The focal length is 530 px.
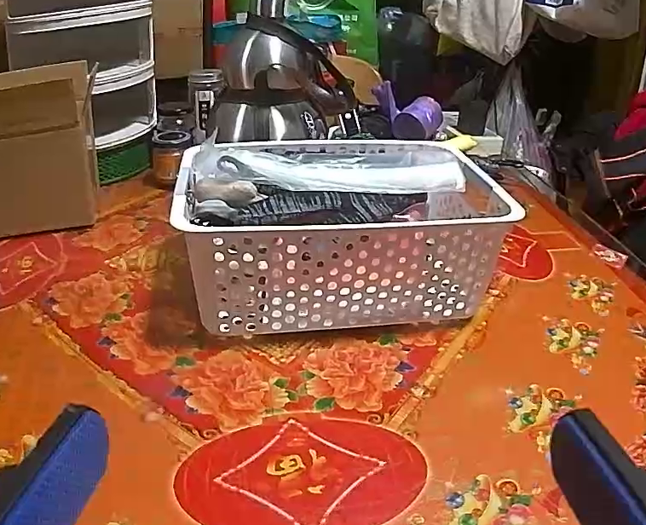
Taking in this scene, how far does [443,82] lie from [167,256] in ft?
3.227

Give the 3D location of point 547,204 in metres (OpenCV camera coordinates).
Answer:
(0.354, -0.090, 0.769)

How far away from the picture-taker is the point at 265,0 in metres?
0.612

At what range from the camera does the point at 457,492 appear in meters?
0.339

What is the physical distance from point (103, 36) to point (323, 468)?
24.97 inches

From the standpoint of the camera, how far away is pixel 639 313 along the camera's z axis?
52.7cm

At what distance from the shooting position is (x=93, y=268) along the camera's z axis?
55.6 centimetres

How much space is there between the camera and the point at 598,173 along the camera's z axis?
94.3 centimetres

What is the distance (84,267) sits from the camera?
1.833ft

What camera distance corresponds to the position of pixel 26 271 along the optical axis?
54.4 centimetres

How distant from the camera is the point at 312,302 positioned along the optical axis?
445 mm

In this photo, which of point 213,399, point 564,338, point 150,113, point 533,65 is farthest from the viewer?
point 533,65

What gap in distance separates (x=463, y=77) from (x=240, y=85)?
0.768m

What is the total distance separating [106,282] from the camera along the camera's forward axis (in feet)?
1.762

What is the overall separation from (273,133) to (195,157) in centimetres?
13.7

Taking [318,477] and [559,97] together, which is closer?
[318,477]

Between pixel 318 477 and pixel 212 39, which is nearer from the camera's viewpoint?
pixel 318 477

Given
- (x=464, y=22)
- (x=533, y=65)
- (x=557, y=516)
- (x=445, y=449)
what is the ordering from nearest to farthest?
1. (x=557, y=516)
2. (x=445, y=449)
3. (x=464, y=22)
4. (x=533, y=65)

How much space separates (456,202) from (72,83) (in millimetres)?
462

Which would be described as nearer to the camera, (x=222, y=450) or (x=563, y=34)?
(x=222, y=450)

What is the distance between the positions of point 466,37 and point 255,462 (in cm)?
96.1

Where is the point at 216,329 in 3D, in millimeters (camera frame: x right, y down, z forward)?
(-94, 59, 453)

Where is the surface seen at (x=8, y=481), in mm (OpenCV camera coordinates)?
(-58, 41, 79)
